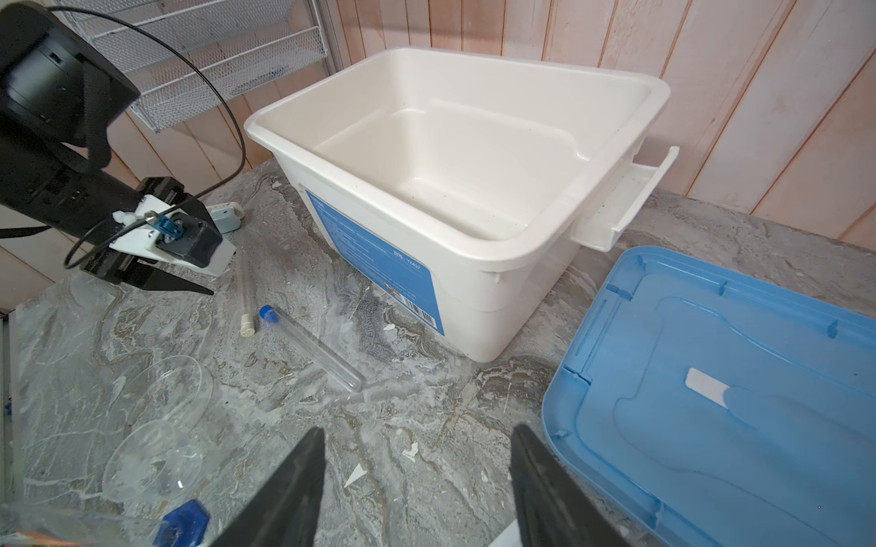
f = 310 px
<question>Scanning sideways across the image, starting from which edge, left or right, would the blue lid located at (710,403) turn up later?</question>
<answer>left</answer>
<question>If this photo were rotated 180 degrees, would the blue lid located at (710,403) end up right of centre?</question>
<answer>no</answer>
